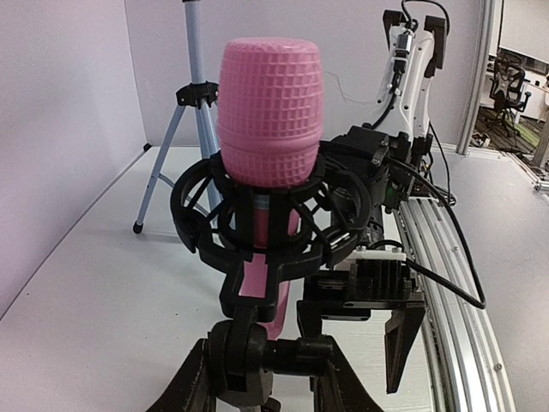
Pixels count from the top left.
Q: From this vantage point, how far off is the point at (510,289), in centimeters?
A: About 38.1 centimeters
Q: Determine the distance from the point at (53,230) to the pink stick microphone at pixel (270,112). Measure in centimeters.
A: About 65.9 centimeters
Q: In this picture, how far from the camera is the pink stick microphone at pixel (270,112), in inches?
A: About 3.8 inches
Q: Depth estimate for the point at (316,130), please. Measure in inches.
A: About 4.2 inches
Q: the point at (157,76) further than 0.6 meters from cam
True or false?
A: True
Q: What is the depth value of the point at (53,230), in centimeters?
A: About 53.6 centimeters
